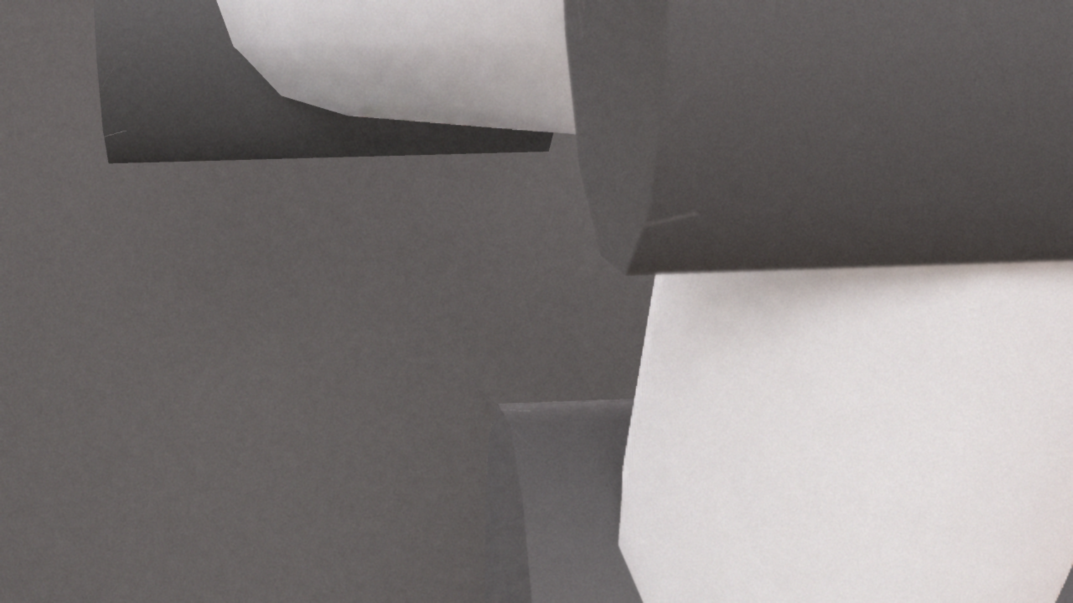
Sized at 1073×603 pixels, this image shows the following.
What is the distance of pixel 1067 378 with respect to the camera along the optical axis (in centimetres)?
29.0

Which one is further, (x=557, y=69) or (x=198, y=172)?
(x=198, y=172)

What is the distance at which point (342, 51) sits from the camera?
43.1 centimetres

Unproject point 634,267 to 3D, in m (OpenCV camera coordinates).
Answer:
(0.009, -0.003, 0.257)

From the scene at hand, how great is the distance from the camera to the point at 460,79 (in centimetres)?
38.7

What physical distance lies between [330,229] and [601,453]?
1.538 ft

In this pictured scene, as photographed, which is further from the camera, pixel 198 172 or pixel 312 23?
pixel 198 172

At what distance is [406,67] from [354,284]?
40.9cm

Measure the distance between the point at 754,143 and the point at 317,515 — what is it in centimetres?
48.7

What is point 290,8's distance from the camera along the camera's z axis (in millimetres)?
448

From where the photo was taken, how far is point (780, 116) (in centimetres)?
23.5

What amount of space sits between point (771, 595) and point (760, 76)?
0.115 metres

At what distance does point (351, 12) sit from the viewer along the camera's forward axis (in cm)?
41.3

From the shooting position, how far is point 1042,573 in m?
0.335

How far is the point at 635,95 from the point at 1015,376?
0.212 ft

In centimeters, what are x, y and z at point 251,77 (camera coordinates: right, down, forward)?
(-5.4, -4.3, 50.6)

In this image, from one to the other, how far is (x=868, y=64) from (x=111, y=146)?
0.309 metres

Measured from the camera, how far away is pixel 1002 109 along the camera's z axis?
237 mm

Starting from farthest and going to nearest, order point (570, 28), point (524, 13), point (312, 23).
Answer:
1. point (312, 23)
2. point (524, 13)
3. point (570, 28)

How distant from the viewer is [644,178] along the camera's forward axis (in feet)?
0.804

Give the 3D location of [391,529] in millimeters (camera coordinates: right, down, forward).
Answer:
(-39, 61, 709)

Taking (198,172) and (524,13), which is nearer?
(524,13)

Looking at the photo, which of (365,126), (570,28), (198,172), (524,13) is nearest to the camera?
(570,28)
